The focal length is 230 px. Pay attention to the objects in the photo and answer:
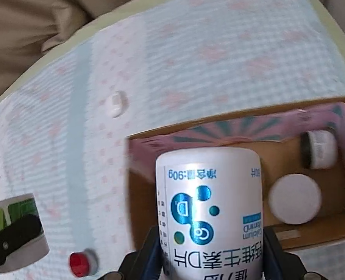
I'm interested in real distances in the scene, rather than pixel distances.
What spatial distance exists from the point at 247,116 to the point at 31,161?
582 mm

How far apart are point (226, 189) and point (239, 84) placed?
329mm

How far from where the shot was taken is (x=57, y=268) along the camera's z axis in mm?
425

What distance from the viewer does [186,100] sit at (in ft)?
1.353

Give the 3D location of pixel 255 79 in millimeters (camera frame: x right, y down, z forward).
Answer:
(137, -108, 370)

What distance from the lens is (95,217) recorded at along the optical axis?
16.68 inches

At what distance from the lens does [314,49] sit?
0.339m

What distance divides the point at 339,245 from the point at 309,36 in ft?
1.205

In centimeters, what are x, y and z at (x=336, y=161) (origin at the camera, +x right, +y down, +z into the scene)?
(23.2, 2.4, 27.1)

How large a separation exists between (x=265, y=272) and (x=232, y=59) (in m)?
0.383

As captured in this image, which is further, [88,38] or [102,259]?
[88,38]

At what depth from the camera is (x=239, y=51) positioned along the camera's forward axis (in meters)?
0.400

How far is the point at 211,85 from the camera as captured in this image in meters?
0.401

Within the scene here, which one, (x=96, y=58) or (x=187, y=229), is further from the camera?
(x=96, y=58)

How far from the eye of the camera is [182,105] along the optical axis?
41.2 cm

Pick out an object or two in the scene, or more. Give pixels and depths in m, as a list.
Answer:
- small black-capped bottle [320, 149]: 0.248 m
- white calcium bottle [210, 242]: 0.080 m
- open cardboard box [335, 232]: 0.188 m
- white-lidded jar [294, 198]: 0.254 m

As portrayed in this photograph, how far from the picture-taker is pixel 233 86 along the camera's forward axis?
1.254ft

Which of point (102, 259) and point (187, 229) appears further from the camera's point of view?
point (102, 259)
